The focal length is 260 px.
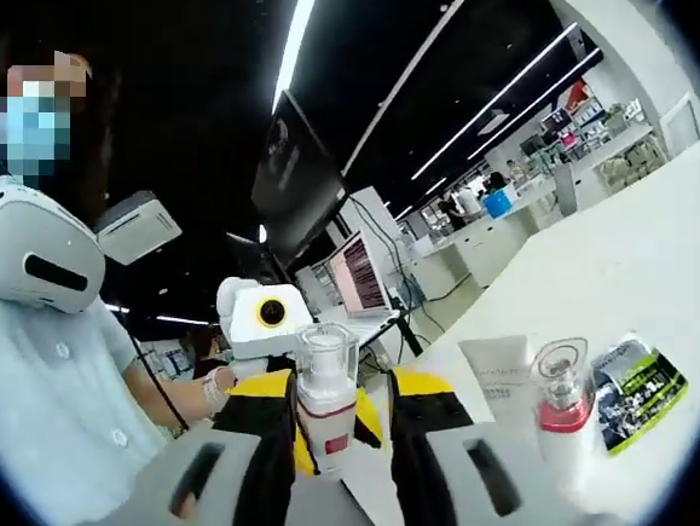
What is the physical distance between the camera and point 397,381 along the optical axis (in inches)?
3.58

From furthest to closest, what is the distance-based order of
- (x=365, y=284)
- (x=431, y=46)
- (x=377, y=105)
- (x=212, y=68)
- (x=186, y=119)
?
(x=377, y=105) > (x=431, y=46) > (x=186, y=119) > (x=212, y=68) > (x=365, y=284)

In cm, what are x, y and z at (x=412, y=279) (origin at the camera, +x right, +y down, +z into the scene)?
(101.4, 27.5, 402.5)

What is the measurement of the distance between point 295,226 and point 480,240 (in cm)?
249.5

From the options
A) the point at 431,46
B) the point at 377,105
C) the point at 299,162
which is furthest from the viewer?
the point at 377,105

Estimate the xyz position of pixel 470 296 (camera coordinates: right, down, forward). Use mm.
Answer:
(1491, 422, 2876)

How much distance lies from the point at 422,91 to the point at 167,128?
3080mm

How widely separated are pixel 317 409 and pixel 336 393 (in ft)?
0.041

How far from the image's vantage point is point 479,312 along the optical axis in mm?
636

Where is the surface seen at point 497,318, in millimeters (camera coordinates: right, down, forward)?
(356, 136, 531)

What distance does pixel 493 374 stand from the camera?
142 millimetres

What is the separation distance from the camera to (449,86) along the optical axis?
2.825 m

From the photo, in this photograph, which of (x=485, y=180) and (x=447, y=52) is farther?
(x=485, y=180)

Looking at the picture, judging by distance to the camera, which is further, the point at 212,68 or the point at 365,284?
the point at 212,68

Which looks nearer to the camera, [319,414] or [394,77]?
[319,414]

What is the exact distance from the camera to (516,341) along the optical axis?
124 millimetres

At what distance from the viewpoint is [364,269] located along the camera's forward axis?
27.67 inches

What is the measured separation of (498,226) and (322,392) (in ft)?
9.156

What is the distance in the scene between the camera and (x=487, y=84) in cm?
298.6

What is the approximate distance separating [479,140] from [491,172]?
0.796 metres

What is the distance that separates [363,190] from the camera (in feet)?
16.146

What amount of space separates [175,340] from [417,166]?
6581mm

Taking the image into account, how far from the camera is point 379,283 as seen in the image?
0.651 meters
